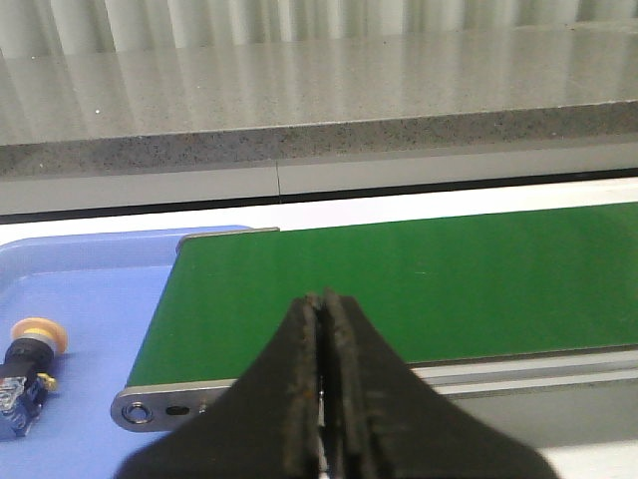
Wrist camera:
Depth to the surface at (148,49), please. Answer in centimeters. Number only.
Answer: 100.3
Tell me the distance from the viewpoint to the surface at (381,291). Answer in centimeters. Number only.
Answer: 30.5
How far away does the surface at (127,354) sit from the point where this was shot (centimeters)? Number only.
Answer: 36.1
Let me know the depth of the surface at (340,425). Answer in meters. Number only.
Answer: 0.080
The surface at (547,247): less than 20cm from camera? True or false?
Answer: False
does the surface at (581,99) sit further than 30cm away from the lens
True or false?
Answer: True
